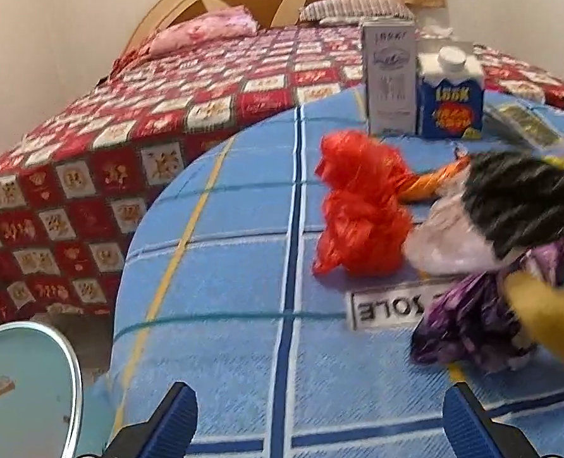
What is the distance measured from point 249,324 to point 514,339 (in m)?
0.13

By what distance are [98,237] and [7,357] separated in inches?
21.70

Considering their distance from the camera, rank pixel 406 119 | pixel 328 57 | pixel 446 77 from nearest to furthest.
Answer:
pixel 446 77
pixel 406 119
pixel 328 57

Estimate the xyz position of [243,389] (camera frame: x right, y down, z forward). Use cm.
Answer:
(-1.8, 7.0, 16.1)

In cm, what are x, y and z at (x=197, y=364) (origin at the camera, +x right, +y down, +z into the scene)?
(-4.2, 6.3, 17.6)

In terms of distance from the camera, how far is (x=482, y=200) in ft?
0.41

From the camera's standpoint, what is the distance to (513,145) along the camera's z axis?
1.194ft

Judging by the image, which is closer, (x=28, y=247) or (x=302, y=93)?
(x=302, y=93)

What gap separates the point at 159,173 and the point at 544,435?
701 millimetres

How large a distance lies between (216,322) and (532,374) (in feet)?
0.53

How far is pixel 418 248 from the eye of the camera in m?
0.20

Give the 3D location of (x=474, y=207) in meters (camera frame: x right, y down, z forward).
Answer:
(0.068, -0.009, 0.127)

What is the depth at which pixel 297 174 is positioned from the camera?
0.35 meters

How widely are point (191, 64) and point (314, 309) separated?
1396 millimetres

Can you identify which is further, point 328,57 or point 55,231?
point 328,57

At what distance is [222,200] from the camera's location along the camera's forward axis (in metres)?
0.32

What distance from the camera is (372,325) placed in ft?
0.62

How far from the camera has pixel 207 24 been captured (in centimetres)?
193.2

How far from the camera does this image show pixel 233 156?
0.40 metres

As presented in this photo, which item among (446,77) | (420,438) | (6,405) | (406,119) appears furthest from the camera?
(406,119)

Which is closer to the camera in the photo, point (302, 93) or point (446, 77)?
point (446, 77)

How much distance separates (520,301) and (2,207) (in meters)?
0.96

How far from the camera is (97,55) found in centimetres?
237.2
